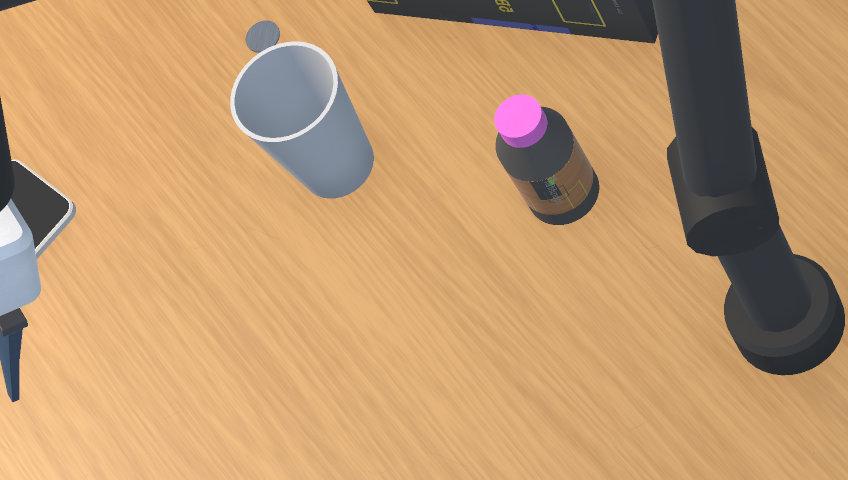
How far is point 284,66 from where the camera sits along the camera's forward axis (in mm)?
1760

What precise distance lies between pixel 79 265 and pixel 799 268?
51.9 centimetres

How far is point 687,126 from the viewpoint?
141.1cm

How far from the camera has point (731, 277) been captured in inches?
61.53

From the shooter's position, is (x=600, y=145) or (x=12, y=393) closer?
(x=12, y=393)

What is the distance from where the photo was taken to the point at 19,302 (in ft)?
4.695

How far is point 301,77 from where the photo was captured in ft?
5.808

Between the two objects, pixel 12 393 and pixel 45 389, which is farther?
pixel 45 389

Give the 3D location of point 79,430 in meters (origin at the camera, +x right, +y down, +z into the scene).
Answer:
(-0.226, 0.125, 1.782)

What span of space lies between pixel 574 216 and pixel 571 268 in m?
0.034

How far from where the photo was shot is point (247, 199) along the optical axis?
5.978ft

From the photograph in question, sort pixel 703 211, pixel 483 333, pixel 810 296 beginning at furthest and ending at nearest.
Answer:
pixel 483 333
pixel 810 296
pixel 703 211

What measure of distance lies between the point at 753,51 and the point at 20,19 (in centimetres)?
54.5

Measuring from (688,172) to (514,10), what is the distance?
35.9 centimetres

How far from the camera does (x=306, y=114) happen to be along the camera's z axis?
1.799 meters

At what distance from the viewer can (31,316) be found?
6.024 ft

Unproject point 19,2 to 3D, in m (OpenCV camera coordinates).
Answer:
(-0.191, -0.112, 1.287)

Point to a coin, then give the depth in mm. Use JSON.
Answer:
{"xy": [262, 36], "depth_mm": 1877}
